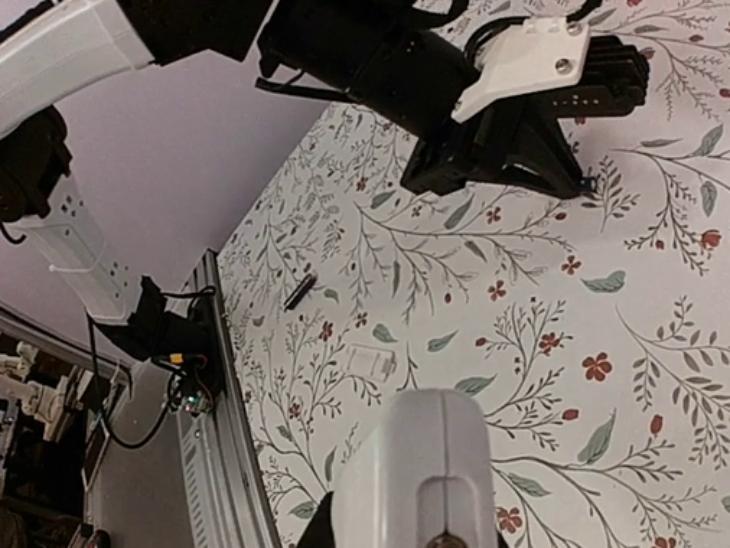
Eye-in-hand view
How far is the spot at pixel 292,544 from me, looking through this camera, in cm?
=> about 35.1 cm
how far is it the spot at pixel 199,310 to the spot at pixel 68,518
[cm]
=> about 325.3 cm
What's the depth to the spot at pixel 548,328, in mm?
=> about 275 mm
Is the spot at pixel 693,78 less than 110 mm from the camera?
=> no
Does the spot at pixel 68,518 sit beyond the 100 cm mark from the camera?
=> yes
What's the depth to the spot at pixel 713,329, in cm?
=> about 19.9 cm
